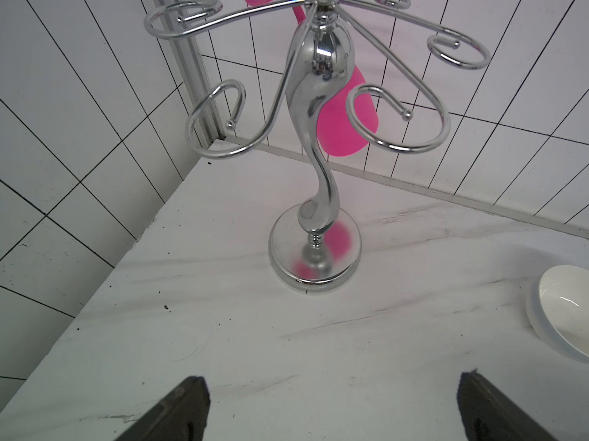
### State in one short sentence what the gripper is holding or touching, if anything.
The gripper is not holding anything; its fingers are open and apart.

### how far is the hand from the chrome hook stand at pixel 314,121 at the finger tips
In centimeters, please.
20.3 cm.

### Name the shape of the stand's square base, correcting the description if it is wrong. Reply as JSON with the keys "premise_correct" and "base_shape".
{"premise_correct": false, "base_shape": "round"}

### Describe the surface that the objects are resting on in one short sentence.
They rest on a white, marble-look surface with faint grey veins.

